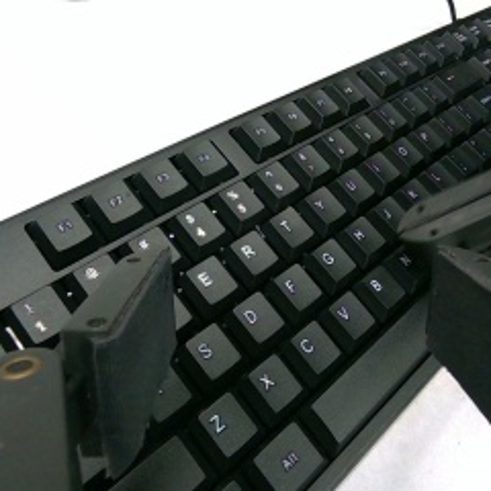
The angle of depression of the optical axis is 58 degrees.
